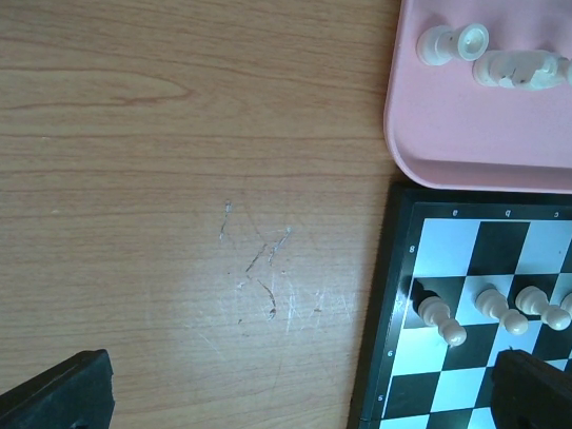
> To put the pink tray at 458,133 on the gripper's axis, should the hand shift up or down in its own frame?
up
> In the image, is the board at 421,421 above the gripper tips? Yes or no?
No
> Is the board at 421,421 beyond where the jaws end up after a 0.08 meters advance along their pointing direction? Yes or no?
Yes
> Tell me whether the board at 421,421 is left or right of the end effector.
right
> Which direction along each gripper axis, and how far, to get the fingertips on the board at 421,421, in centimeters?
7.5 to the right, then 14.5 down, then 11.0 forward
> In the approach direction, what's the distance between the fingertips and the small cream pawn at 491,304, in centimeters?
11.4
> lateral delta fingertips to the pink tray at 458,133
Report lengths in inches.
3.1 to the right
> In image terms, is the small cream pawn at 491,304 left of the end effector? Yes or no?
No
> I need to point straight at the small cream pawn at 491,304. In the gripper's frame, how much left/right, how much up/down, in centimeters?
10.3 to the right, then 6.1 down
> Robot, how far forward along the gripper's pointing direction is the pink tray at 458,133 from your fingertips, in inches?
5.3
